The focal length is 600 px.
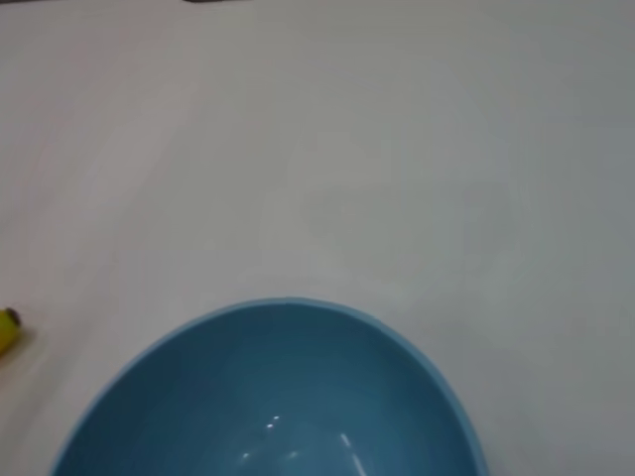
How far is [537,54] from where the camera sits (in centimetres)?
37.1

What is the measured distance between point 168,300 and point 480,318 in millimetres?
172

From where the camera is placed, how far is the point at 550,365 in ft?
0.840

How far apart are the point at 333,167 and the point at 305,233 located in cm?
5.1

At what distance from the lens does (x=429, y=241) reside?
1.025 feet

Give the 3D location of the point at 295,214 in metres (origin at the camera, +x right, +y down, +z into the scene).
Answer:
(-0.017, -0.015, 0.352)

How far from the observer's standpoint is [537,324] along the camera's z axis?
268mm

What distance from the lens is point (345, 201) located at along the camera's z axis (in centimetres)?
34.7

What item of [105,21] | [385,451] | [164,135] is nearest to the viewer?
[385,451]

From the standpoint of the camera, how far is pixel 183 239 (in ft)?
1.206

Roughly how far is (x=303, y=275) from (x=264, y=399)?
0.085 metres

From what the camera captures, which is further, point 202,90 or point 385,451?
point 202,90

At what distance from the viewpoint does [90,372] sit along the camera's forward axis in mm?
325

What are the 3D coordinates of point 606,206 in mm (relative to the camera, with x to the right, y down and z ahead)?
(137, -16, 295)

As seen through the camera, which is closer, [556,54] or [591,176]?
[591,176]

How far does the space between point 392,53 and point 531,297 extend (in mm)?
212

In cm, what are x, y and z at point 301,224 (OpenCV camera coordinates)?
(-1.3, -0.9, 34.6)

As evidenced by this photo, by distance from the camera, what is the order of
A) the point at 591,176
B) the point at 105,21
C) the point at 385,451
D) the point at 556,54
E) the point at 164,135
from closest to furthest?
the point at 385,451, the point at 591,176, the point at 556,54, the point at 164,135, the point at 105,21

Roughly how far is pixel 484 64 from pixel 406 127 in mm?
66

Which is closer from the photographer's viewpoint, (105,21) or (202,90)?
(202,90)

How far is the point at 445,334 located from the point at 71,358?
205 millimetres

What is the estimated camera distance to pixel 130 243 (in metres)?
0.378

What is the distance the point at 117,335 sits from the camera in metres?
0.336
